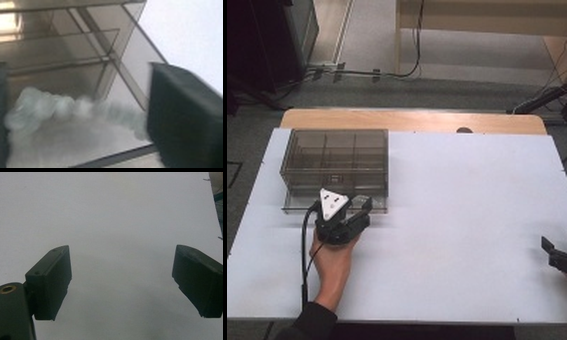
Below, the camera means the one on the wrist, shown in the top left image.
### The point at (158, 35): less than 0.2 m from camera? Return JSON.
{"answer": false}

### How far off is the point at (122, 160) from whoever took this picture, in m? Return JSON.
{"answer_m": 0.10}

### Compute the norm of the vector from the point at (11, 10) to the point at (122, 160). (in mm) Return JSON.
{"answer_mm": 69}

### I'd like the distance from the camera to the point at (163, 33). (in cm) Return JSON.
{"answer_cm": 28}

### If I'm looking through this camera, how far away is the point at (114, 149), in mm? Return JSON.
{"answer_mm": 185}

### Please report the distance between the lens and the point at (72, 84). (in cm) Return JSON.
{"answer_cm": 18}

